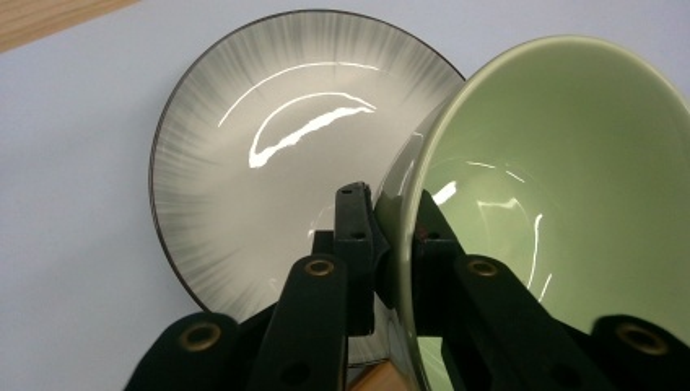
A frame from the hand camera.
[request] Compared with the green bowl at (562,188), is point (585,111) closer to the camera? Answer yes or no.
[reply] Yes
